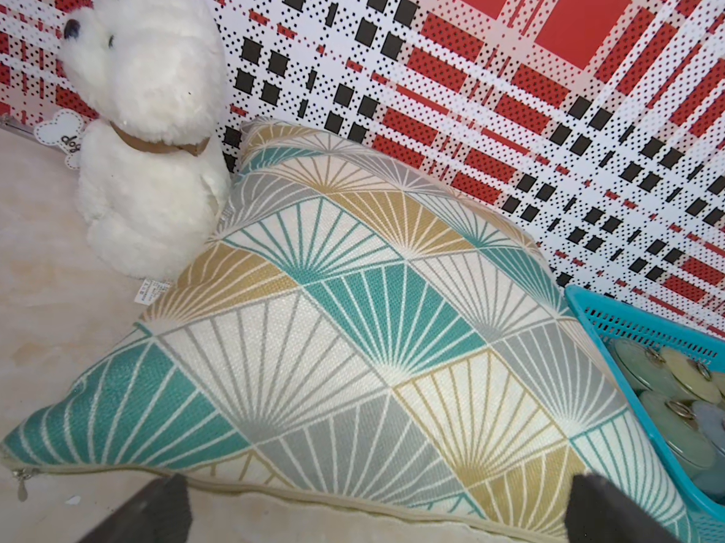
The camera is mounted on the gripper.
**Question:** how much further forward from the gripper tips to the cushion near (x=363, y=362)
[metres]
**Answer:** 0.12

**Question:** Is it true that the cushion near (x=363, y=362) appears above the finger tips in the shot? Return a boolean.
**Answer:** true

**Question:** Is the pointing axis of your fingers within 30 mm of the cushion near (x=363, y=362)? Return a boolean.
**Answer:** false

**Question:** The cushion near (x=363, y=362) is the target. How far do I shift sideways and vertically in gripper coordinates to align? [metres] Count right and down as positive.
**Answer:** [-0.01, 0.06]

